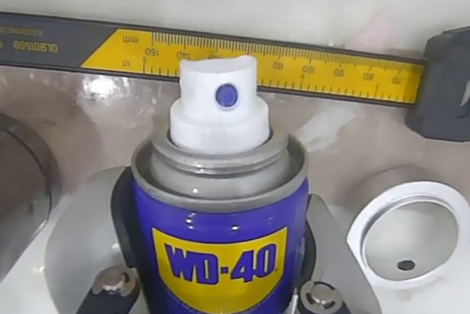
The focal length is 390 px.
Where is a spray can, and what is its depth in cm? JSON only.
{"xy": [218, 183], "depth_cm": 8.7}
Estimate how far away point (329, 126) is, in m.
0.139
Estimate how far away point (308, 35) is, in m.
0.126
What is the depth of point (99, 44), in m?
0.119
